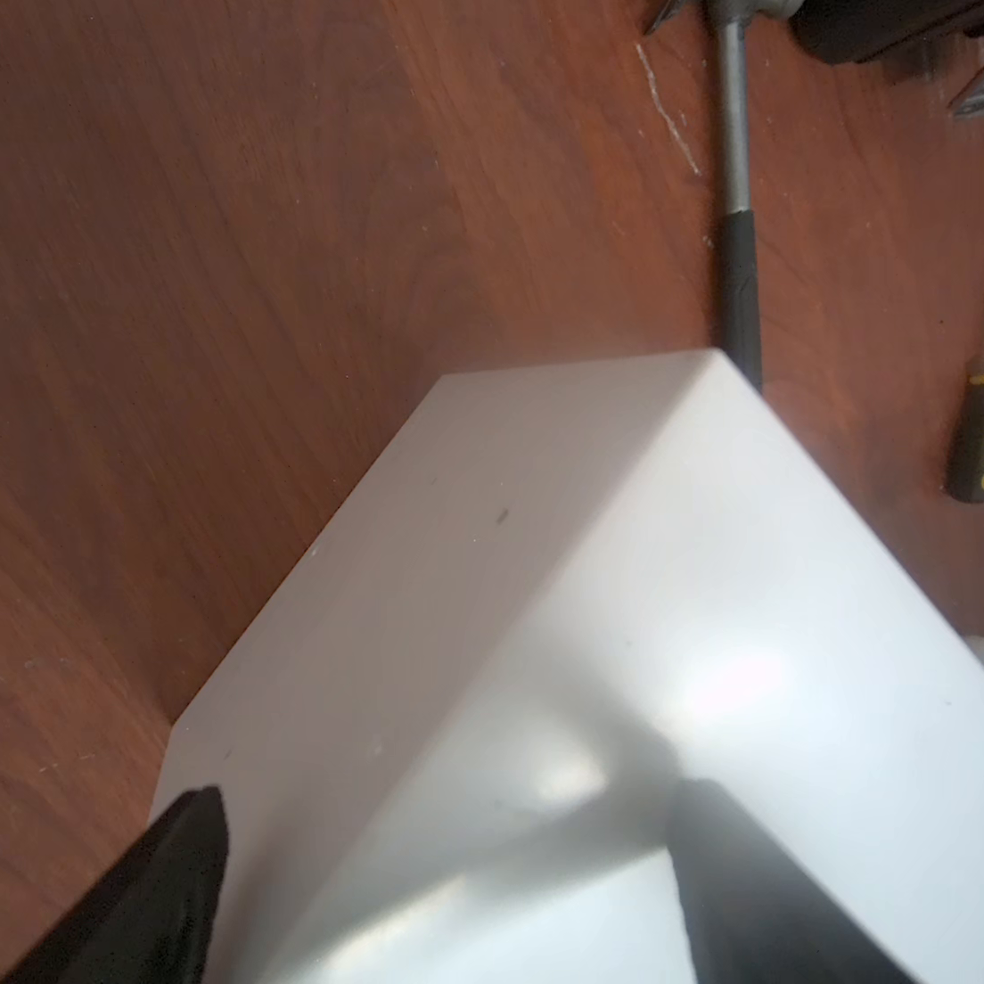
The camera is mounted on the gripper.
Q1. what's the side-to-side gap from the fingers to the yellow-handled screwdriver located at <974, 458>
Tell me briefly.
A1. It's 26.6 centimetres right.

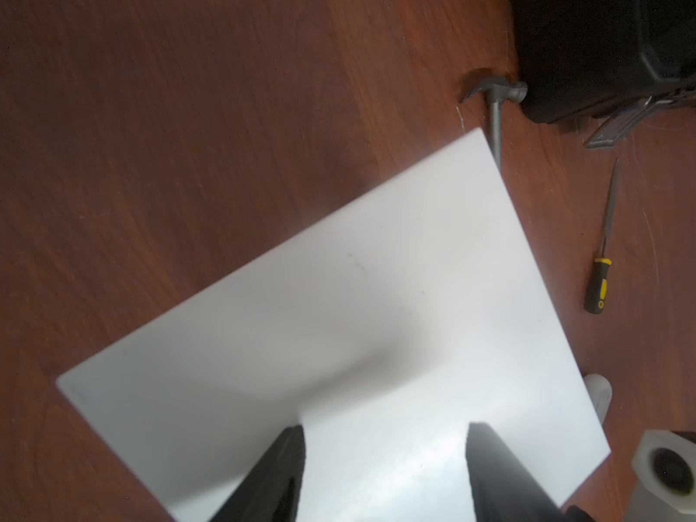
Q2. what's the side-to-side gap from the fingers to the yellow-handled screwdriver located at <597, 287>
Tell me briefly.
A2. It's 24.1 centimetres right.

